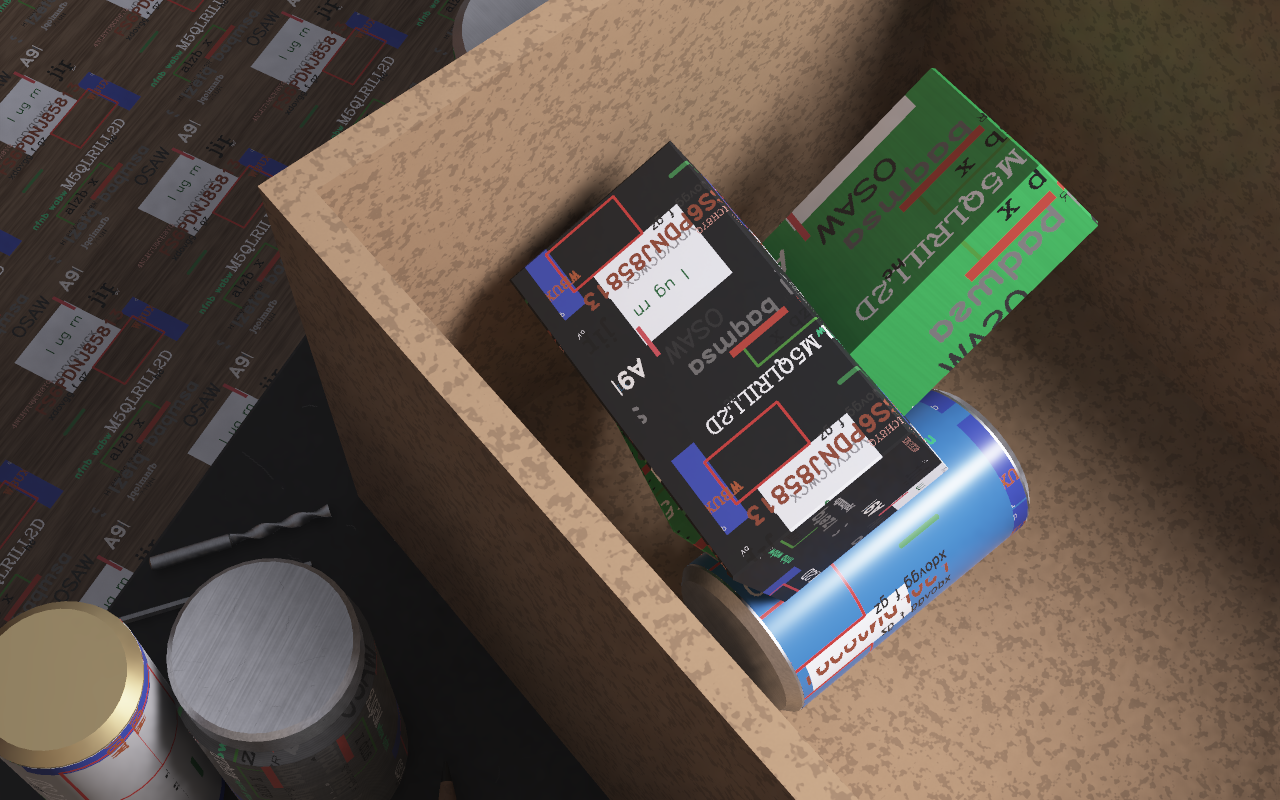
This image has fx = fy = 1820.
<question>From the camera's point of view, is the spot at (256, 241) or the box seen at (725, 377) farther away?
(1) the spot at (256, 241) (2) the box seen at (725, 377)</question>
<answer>1</answer>
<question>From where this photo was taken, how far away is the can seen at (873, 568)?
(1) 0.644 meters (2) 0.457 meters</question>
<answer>1</answer>
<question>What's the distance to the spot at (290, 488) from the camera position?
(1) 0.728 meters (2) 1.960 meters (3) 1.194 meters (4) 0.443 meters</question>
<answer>1</answer>
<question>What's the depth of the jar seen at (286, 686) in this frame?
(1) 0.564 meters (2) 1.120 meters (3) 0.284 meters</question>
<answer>1</answer>
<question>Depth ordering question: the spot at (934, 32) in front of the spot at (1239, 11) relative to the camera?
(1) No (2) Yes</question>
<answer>1</answer>
